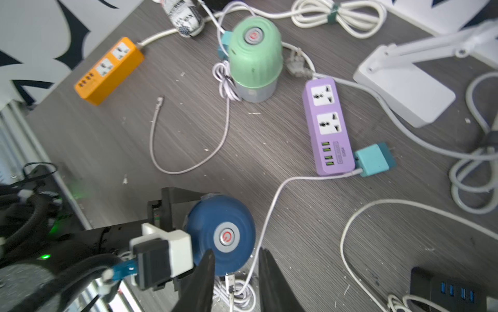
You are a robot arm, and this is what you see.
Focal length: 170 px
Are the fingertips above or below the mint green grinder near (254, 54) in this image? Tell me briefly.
The fingertips appear below the mint green grinder near (254, 54) in the image.
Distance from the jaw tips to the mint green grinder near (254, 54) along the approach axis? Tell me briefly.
Around 8.6 inches to go.
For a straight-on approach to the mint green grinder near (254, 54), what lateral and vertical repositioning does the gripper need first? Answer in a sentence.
Correction is 0.7 inches to the right and 3.9 inches up.
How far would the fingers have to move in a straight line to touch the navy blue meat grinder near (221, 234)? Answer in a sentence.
It measures 5.0 inches.
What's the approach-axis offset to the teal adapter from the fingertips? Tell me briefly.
Still 7.2 inches.
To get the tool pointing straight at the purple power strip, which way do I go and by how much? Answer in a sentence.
The move is 5.7 inches to the right and 0.1 inches up.
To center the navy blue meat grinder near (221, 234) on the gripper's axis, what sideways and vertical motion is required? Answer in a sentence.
Aligning the claw with the navy blue meat grinder near (221, 234) in the gripper frame takes 1.0 inches to the left and 3.4 inches down.
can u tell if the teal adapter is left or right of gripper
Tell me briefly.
From what I can see, right.
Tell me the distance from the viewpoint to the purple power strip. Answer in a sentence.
The depth is 11.5 inches.
